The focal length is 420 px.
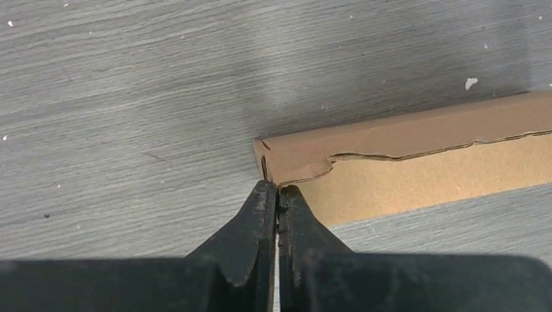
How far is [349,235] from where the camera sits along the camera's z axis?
0.301 meters

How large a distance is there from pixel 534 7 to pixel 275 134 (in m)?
0.204

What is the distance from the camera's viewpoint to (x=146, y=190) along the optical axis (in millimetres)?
286

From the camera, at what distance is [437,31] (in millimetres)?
285

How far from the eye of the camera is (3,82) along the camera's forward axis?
0.269 m

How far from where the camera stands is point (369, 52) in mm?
284

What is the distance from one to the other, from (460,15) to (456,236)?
159mm

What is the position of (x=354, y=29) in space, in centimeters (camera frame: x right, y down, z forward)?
(5.3, -8.5, 28.1)

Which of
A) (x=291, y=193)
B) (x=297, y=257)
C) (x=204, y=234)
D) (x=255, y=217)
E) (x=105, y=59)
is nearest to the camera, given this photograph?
(x=297, y=257)

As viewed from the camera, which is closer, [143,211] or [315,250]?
[315,250]

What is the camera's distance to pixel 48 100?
0.273m

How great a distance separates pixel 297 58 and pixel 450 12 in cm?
11.1

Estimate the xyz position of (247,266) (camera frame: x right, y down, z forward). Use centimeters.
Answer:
(-0.5, 2.0, 7.7)

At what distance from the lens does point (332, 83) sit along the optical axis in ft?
0.934

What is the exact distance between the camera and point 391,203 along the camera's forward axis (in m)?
0.154

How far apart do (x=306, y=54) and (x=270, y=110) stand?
0.044m

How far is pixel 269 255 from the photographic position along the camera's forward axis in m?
0.085

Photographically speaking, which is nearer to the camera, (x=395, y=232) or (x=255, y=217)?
(x=255, y=217)

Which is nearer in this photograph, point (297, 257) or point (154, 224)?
point (297, 257)

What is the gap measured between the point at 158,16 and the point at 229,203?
0.435 feet

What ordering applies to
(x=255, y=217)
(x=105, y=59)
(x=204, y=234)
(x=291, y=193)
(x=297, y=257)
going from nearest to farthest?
(x=297, y=257) → (x=255, y=217) → (x=291, y=193) → (x=105, y=59) → (x=204, y=234)

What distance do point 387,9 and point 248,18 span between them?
94 mm

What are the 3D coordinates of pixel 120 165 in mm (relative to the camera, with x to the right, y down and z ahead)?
(-104, 6, 282)
